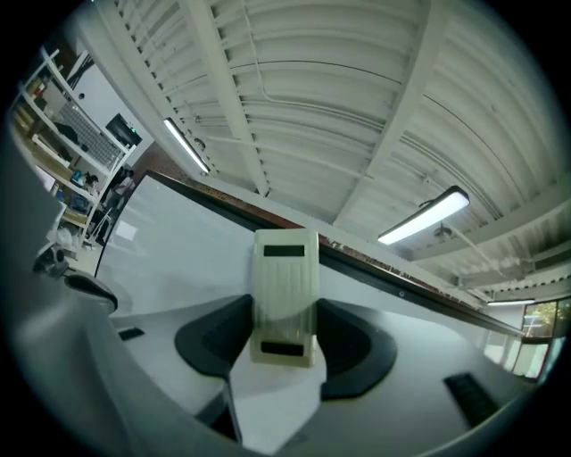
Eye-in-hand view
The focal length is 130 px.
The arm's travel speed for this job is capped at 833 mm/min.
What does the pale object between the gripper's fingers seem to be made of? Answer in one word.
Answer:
Plastic
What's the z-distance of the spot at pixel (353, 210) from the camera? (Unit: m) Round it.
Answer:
Estimated at 2.0 metres.
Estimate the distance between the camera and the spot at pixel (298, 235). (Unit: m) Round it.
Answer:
It's roughly 0.1 metres from the lens.
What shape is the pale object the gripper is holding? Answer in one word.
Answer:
Rectangular
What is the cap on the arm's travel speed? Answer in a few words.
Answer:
833 mm/min
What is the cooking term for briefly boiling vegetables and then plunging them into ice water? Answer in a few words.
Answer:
Blanching
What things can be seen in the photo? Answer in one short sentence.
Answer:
A gripper holding a pale block-like object, a whiteboard, ceiling lights, cluttered shelves and a window are in view.
